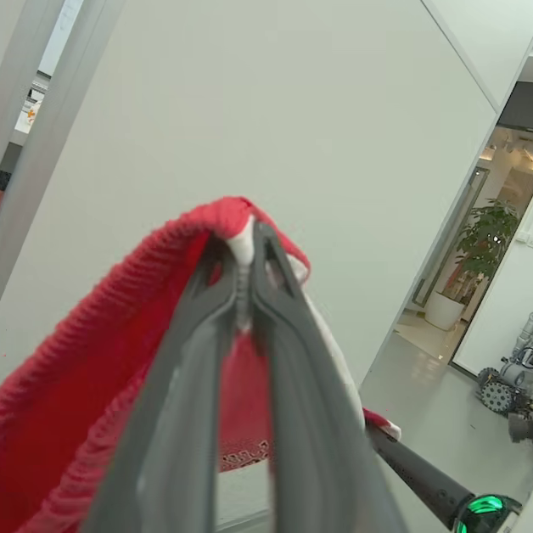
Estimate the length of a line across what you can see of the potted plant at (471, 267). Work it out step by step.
Actual size ≈ 140.9 cm
Edges: (443, 328), (502, 201)
Size in the image = √((502 - 443)² + (328 - 201)²) = 140 px
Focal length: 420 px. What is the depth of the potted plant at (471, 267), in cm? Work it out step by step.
Distance from the camera = focal length × actual size / size in the image = 420 × 140.9 / 140 = 422.7 cm
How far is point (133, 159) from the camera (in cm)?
50.1
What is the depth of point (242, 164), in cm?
60.3
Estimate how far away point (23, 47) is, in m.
0.396
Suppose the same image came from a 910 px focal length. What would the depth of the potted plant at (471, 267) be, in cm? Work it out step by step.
Distance from the camera = focal length × actual size / size in the image = 910 × 140.9 / 140 = 915.9 cm
